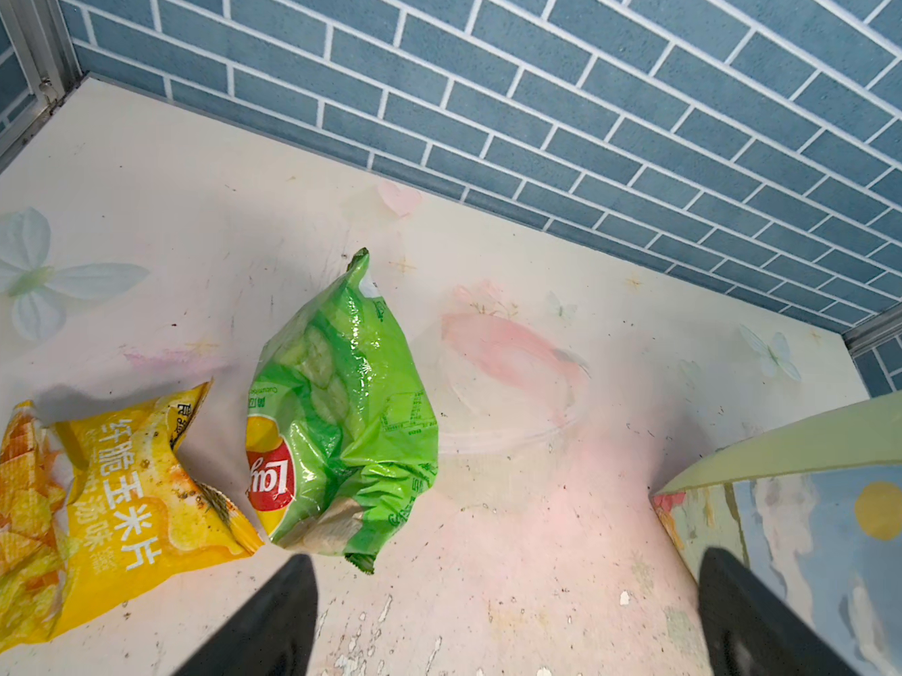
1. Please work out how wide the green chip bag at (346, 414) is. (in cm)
It measures about 12.0 cm.
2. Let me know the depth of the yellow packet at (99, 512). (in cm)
Roughly 25.0 cm.
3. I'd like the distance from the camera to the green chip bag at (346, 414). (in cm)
27.3 cm or so.
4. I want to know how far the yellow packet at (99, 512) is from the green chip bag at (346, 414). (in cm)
Around 13.8 cm, point to point.
